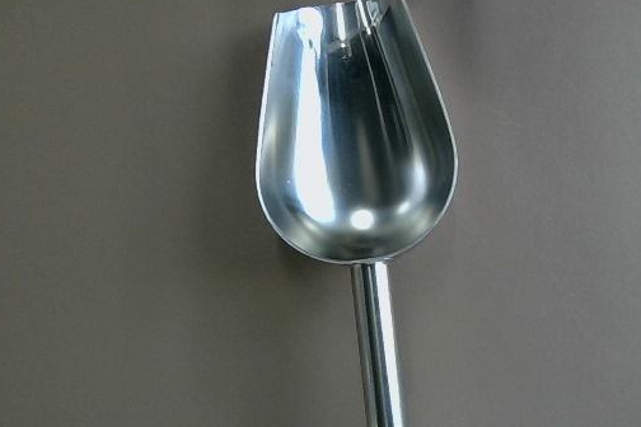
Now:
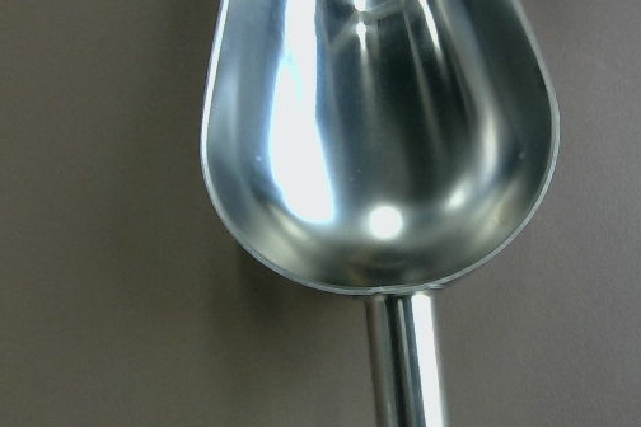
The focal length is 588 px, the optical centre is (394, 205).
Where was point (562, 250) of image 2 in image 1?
[475, 232]
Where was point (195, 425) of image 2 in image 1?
[254, 339]
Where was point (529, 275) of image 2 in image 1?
[455, 248]
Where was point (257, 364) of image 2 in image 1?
[290, 303]
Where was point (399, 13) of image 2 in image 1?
[370, 83]
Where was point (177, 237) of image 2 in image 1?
[239, 227]
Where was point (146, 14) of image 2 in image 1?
[213, 85]
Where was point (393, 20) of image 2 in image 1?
[366, 89]
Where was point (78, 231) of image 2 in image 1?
[178, 224]
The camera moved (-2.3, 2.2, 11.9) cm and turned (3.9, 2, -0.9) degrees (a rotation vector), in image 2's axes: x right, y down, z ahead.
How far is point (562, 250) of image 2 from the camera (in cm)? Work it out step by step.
In image 1: (475, 232)
Lens distortion: small
Corrected for the turn = (475, 232) rotated by (-3.9, -2, 0.9) degrees = (454, 273)
Shift in x = 454 - 562 = -108 px
Pixels from centre = 454 - 394 = 60 px
Depth = (focal length · move right - pixels from centre · move ahead) / shift = (588 · (-2.3) - 60 · 11.9) / (-108) = (-1352.4 - 714) / (-108) = -2066.4 / (-108) = 19.1 cm
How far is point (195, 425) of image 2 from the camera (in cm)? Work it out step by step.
In image 1: (254, 339)
Lens distortion: small
Corrected for the turn = (254, 339) rotated by (-3.9, -2, 0.9) degrees = (227, 381)
Shift in y = 381 - 425 = -44 px
Pixels from centre = 381 - 205 = 176 px
Depth = (focal length · move down - pixels from centre · move ahead) / shift = (588 · 2.2 - 176 · 11.9) / (-44) = (1293.6 - 2094.4) / (-44) = -800.8 / (-44) = 18.2 cm
